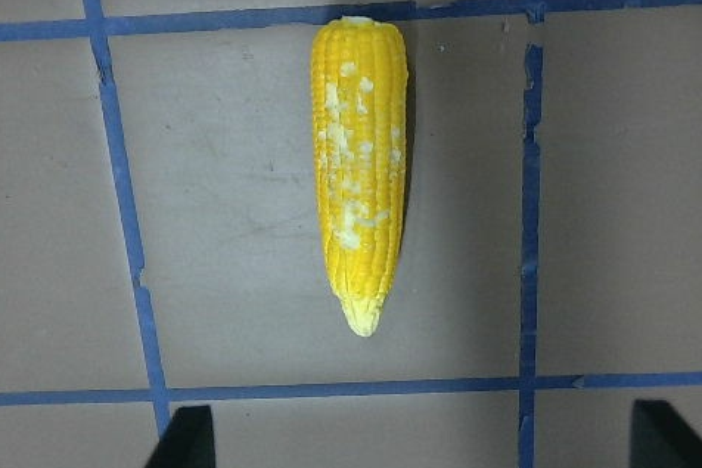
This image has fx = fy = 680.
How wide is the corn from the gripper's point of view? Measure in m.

0.049m

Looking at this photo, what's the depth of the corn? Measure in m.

0.356m

